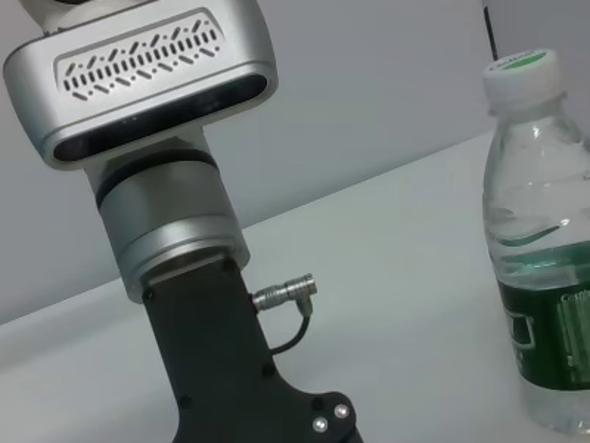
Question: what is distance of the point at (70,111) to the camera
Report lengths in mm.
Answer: 299 millimeters.

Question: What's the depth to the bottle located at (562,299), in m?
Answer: 0.393 meters.

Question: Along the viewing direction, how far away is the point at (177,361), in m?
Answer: 0.336 meters.

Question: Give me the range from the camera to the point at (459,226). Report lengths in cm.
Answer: 71.3 centimeters.

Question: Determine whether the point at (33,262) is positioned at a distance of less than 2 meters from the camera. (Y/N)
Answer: Y.

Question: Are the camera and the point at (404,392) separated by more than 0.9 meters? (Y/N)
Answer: N.

